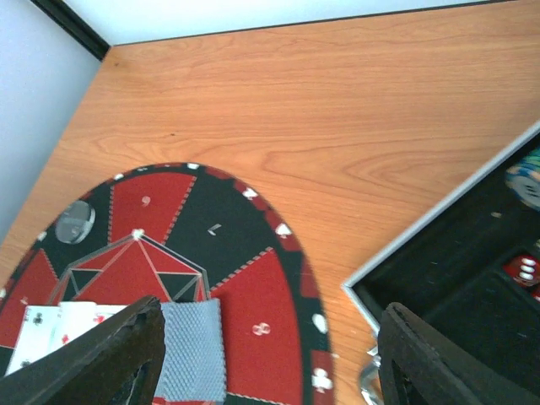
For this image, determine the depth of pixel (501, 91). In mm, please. 286
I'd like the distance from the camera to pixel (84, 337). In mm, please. 65
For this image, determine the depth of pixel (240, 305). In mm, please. 307
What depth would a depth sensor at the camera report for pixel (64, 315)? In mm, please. 393
